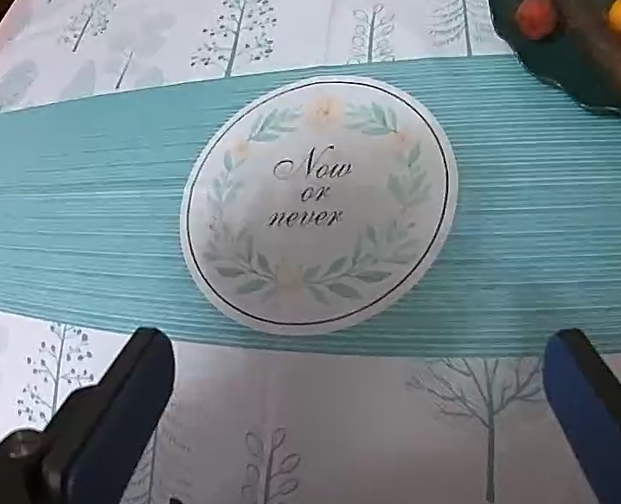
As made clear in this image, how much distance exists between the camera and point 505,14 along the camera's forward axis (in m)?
0.35

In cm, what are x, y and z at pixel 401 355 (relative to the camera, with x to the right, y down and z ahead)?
(5.3, 6.3, 30.9)

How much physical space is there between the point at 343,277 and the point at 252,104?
174 mm

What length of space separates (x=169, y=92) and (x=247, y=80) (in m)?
0.08

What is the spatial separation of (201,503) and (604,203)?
1.056 feet

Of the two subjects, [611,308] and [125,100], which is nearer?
[611,308]

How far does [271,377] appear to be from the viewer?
0.33 m

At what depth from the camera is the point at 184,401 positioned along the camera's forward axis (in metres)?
0.34

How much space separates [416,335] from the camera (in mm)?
310

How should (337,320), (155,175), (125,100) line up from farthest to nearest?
(125,100) > (155,175) > (337,320)

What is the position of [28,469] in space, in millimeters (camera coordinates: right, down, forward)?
(-48, 38, 76)

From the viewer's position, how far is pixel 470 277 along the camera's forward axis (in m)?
0.31

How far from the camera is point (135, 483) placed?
0.33 meters

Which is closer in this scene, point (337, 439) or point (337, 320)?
point (337, 439)

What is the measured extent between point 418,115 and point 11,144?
0.44 metres

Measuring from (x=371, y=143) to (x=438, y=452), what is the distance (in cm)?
21.6

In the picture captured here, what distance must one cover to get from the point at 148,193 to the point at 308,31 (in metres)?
0.20

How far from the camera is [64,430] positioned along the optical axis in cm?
8.5

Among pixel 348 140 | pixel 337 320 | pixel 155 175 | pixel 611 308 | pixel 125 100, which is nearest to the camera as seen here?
pixel 611 308

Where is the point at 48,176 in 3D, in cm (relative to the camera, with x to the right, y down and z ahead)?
(-25.8, -6.6, 46.9)

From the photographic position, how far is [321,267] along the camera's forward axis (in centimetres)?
34.6

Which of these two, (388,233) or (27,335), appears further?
(27,335)

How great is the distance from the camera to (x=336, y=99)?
1.302ft
